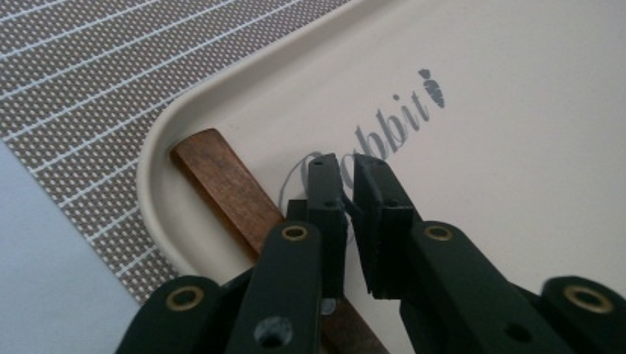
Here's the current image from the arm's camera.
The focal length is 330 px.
Between point (339,53) and the wooden handle at (233,191), the one that lies farther from the camera is point (339,53).
Point (569,114) and point (244,188) differ in depth, and the closer of them is point (244,188).
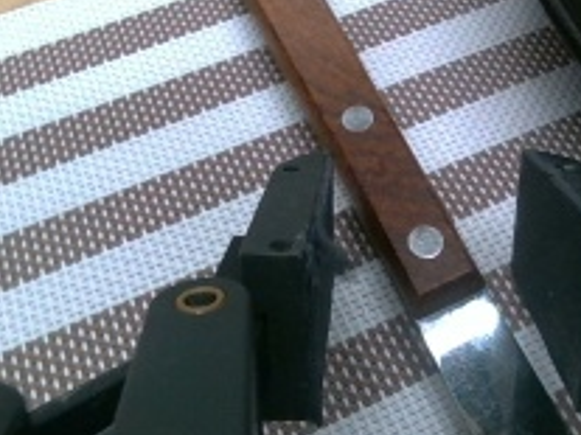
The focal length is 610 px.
Between point (557,166) and the knife at (380,189), the one that lies farther from the camera is the knife at (380,189).
Point (388,234) and point (576,172) differ in depth, and the closer of them is point (576,172).
